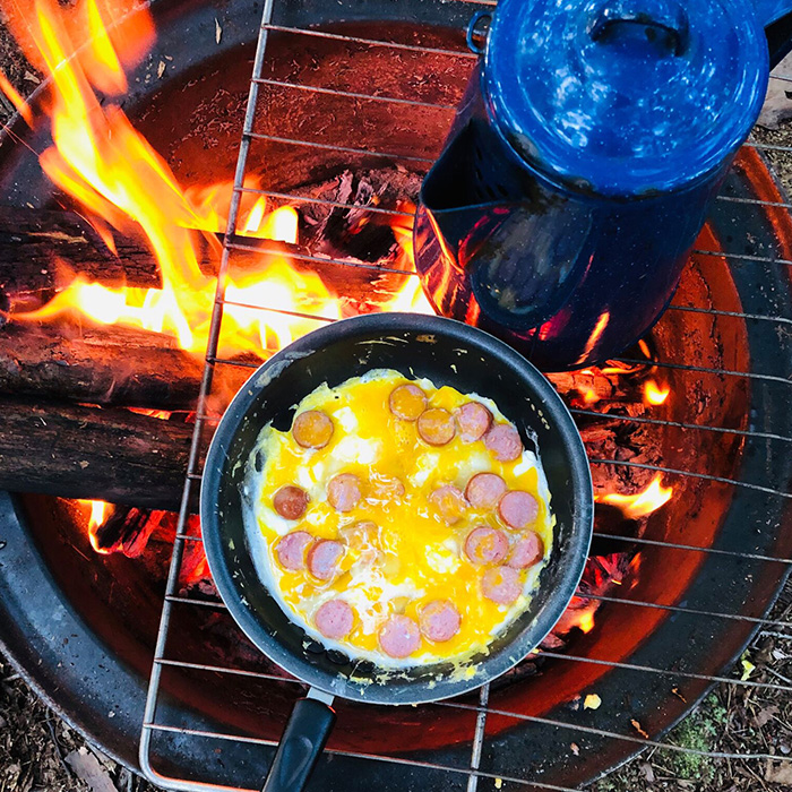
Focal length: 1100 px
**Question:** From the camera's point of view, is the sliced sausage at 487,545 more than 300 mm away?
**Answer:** Yep.

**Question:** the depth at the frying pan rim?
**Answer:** 563 mm.

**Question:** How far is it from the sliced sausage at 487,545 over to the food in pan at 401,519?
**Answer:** 49 mm.

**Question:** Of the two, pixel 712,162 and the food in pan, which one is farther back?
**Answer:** The food in pan.

